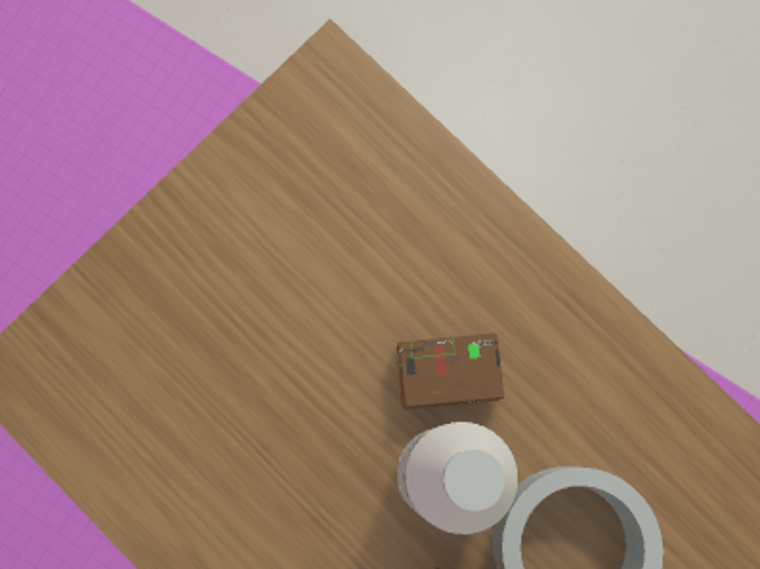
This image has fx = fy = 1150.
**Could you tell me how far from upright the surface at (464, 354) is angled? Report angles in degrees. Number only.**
90

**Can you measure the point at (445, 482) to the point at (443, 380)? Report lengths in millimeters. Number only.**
166

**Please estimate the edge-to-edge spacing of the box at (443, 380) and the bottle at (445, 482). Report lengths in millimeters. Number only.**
14

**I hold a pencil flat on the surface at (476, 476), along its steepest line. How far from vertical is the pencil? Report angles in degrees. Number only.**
90

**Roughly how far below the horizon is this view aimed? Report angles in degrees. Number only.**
81

